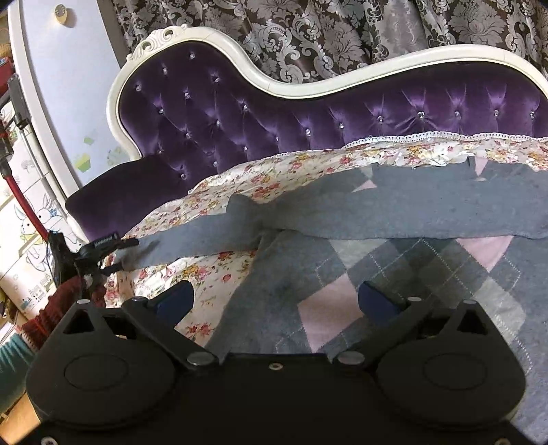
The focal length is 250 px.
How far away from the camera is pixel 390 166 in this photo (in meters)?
0.375

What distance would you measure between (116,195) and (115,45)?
67.7cm

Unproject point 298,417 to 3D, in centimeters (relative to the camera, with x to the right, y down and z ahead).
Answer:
(0.4, 3.7, 3.9)

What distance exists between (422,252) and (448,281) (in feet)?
0.147

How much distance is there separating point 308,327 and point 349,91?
0.513m

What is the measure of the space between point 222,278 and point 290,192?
18.7 centimetres

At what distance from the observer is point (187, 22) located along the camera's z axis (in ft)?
1.973

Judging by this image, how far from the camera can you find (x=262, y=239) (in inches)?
12.95

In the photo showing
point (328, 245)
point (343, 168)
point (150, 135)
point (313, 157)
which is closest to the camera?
point (328, 245)

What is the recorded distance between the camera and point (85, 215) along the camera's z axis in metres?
0.534

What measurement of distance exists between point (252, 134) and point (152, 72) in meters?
0.388

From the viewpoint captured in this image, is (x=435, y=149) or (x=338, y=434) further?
(x=435, y=149)

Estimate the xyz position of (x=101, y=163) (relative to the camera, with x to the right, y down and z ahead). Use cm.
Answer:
(-63.0, -21.9, 74.0)

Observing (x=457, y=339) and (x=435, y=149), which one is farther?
(x=435, y=149)

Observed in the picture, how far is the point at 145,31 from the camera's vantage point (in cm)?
63.5

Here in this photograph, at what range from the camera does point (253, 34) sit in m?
0.560

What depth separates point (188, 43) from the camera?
23.23 inches

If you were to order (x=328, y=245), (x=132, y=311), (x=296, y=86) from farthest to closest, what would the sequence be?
1. (x=296, y=86)
2. (x=328, y=245)
3. (x=132, y=311)

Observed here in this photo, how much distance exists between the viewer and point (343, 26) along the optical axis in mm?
430

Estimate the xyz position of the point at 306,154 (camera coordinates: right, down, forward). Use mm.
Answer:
(63, -156, 551)

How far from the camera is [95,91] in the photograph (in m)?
0.656

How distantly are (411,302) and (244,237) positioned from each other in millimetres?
288

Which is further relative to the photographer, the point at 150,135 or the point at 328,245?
the point at 150,135
